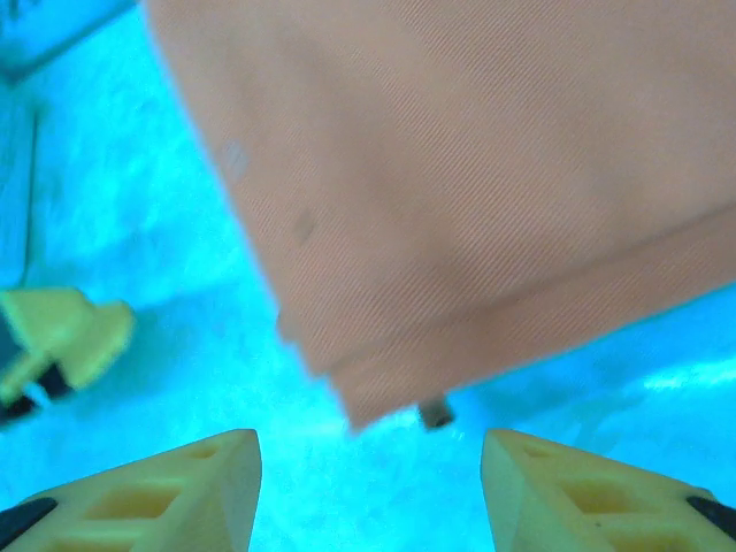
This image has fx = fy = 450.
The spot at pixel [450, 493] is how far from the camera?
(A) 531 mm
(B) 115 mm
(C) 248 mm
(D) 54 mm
(C)
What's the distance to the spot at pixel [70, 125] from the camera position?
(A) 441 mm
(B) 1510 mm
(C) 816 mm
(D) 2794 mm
(A)
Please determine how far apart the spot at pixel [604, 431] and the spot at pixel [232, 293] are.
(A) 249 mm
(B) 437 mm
(A)
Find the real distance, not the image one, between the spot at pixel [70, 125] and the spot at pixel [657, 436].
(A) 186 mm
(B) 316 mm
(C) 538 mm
(C)
